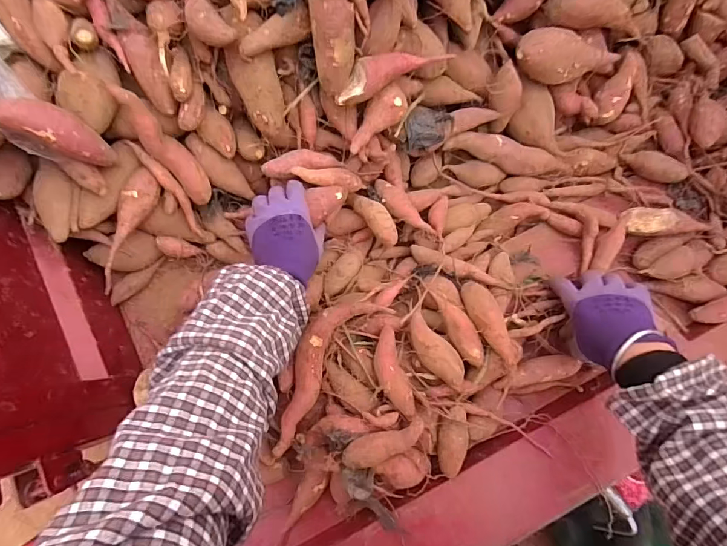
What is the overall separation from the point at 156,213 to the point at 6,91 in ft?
0.665

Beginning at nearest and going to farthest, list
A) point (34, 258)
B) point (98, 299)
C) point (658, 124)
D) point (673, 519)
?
point (673, 519) → point (34, 258) → point (98, 299) → point (658, 124)

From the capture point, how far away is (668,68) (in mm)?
650

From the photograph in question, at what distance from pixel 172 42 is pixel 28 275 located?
0.330 meters

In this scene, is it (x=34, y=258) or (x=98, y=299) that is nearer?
(x=34, y=258)

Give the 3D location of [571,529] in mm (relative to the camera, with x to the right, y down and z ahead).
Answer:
(534, 659, 1076)

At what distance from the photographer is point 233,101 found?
56.4cm

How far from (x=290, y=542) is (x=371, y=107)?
54.3 cm

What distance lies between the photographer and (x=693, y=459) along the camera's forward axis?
327 millimetres

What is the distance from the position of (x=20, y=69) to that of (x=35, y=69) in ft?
0.053

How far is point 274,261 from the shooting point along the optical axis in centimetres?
51.1

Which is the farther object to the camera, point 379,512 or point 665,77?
point 665,77

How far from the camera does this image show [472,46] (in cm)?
59.1

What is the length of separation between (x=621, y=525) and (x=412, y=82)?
661mm

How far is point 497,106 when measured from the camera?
59.9 centimetres

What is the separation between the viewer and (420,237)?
0.615 meters

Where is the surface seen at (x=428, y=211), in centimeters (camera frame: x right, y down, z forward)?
(9.6, -9.1, 61.9)

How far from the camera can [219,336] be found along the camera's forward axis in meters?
0.359

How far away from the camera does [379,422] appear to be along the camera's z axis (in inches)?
19.19

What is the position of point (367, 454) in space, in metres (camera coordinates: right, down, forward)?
(0.004, 0.205, 0.472)

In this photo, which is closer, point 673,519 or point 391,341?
point 673,519

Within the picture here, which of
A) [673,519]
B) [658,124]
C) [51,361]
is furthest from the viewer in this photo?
[658,124]

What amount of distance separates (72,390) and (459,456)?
1.494ft
